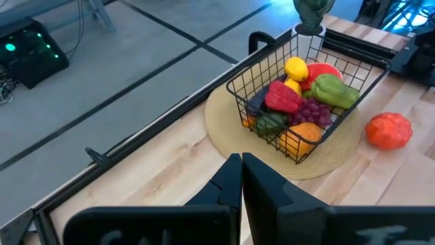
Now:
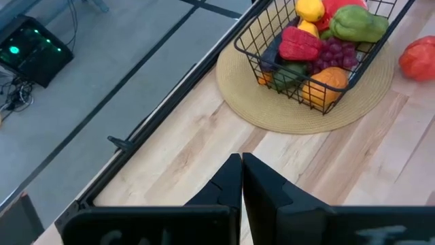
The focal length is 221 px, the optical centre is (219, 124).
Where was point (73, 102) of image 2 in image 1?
[55, 109]
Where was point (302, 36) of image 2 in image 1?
[286, 91]
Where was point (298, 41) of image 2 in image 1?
[282, 95]
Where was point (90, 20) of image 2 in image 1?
[95, 37]
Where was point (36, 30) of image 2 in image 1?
[39, 34]
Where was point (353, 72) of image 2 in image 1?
[326, 130]
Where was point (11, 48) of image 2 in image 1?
[8, 45]
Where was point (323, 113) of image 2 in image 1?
[296, 163]
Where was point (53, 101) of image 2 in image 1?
[34, 104]
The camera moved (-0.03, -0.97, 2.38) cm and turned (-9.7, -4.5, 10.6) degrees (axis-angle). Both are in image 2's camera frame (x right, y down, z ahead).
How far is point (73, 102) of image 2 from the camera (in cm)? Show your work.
In image 1: (55, 109)
Lens distortion: small
Without the rotation = (55, 109) rotated by (9.7, 4.5, -10.6) degrees = (75, 101)
Disparity in x = 75 - 73 = 2 px, too small to triangulate
Depth ≈ 203.4 cm
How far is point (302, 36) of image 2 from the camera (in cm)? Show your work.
In image 1: (286, 91)
Lens distortion: small
Without the rotation = (286, 91) rotated by (9.7, 4.5, -10.6) degrees = (298, 35)
Disparity in x = 298 - 302 = -4 px, too small to triangulate
Depth ≈ 40.4 cm
